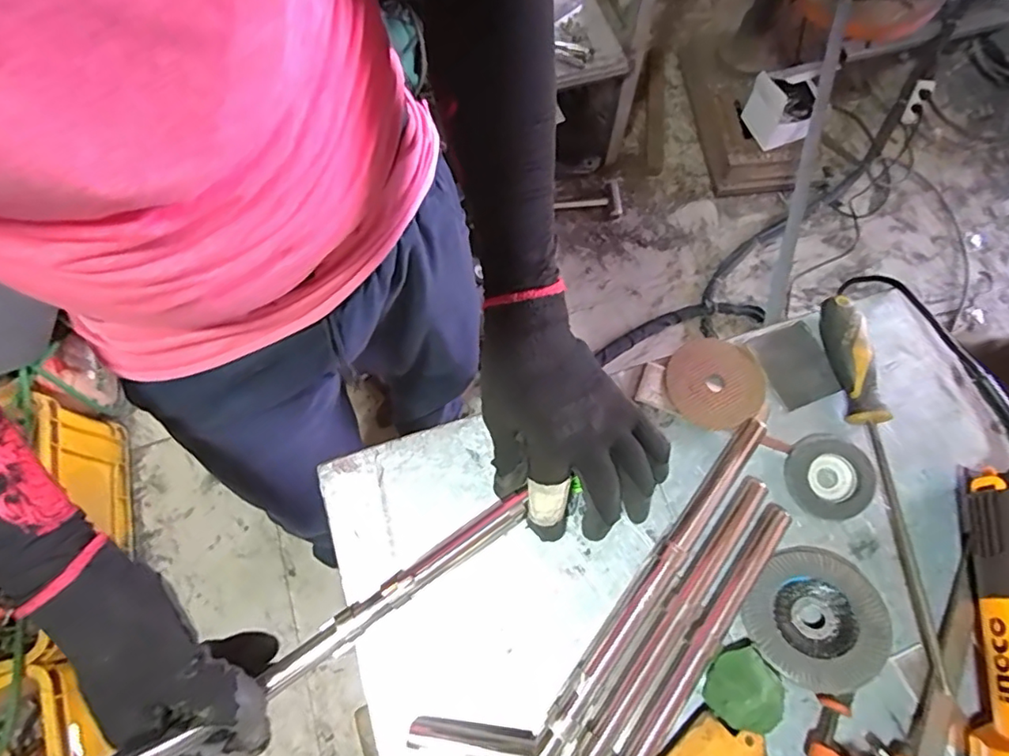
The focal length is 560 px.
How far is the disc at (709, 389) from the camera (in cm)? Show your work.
Opposite edges: (664, 383), (766, 383)
Real span: about 8.8 cm
Span in pixels = 766 - 664 = 102 px
Distance from the camera = focal length * real span / span in pixels = 560 * 8.8 / 102 = 48.3 cm
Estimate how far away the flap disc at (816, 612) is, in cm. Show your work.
Opposite edges: (758, 575), (882, 668)
Real span: about 11.3 cm
Span in pixels = sqrt((882 - 758)^2 + (668 - 575)^2) = 155 px
Distance from the camera = focal length * real span / span in pixels = 560 * 11.3 / 155 = 40.8 cm
